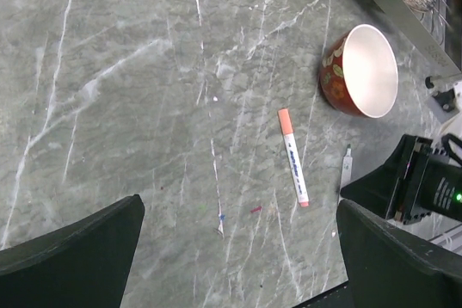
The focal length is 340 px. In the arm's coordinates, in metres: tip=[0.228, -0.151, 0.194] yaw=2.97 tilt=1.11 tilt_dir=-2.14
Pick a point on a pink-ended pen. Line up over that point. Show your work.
Pink-ended pen: at (283, 113)
Spot straight below the gripper: (119, 199)
Gap right in the image ≈ 0.181 m
Gap up in the image ≈ 0.101 m
Image right, in the arm's axes = (cos(yaw), sin(yaw)) = (cos(2.97), sin(2.97)) = (-0.985, 0.171)
Image up, in the arm's axes = (-sin(yaw), cos(yaw)) = (-0.171, -0.985)
Move = gap right * image right + gap up * image up = 0.181 * (-0.985, 0.171) + 0.101 * (-0.171, -0.985) = (-0.196, -0.069) m
New position = tip + move = (0.228, -0.151) + (-0.196, -0.069) = (0.032, -0.220) m
Length of the move = sqrt((-0.196)^2 + (-0.069)^2) = 0.208 m
Lined up already (within 0.02 m)? 0.208 >= 0.02, so no
